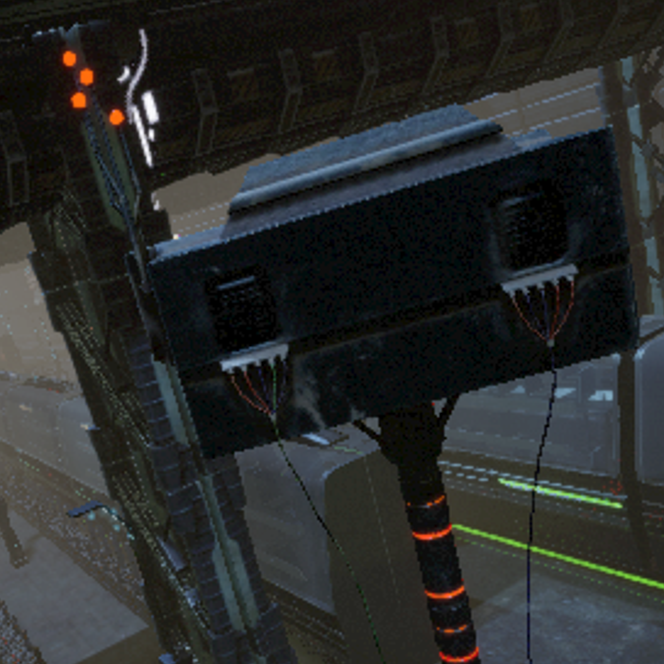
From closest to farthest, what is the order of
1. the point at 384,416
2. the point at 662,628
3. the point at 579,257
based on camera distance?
the point at 579,257 < the point at 384,416 < the point at 662,628

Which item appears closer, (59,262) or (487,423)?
(59,262)

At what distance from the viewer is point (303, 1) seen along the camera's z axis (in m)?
11.0

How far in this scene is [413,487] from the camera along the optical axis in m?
5.27

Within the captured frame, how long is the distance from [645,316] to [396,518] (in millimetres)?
9295

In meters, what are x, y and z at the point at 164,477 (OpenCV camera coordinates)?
(-2.33, 2.02, 10.40)

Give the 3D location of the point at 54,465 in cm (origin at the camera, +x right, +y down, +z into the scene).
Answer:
(-1089, 520, 2885)

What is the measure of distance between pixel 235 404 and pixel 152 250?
4.40ft

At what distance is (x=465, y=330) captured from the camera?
15.7ft

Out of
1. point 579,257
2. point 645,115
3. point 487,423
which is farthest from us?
point 487,423

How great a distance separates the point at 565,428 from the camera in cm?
2124

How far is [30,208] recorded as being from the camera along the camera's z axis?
31.8 ft

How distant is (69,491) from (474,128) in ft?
86.5

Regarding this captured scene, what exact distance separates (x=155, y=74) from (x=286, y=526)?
8563mm

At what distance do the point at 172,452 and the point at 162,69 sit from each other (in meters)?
4.91

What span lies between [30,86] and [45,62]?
12.3 inches

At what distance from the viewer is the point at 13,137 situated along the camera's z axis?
8.76m

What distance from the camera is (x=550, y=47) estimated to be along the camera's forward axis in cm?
1426

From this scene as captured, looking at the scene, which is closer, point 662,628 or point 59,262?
point 59,262

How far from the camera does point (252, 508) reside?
661 inches

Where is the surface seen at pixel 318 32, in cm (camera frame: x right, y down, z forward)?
(-31, -397, 1143)

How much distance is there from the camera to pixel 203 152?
10704mm

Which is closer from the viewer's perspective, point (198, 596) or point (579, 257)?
point (579, 257)
